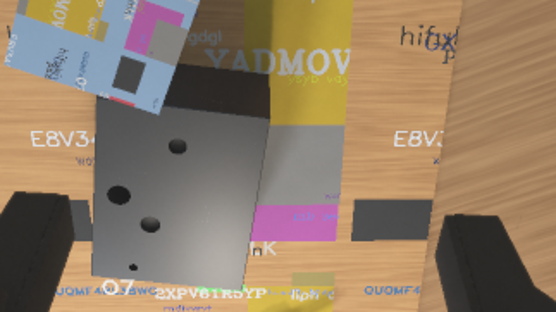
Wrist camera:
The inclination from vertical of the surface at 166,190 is 90 deg.
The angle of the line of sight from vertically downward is 33 deg.
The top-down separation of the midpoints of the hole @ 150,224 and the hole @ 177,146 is 5.3 centimetres.
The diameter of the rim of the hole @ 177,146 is 1.0 centimetres.
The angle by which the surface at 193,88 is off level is 90 deg.
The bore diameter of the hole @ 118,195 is 1.2 centimetres.
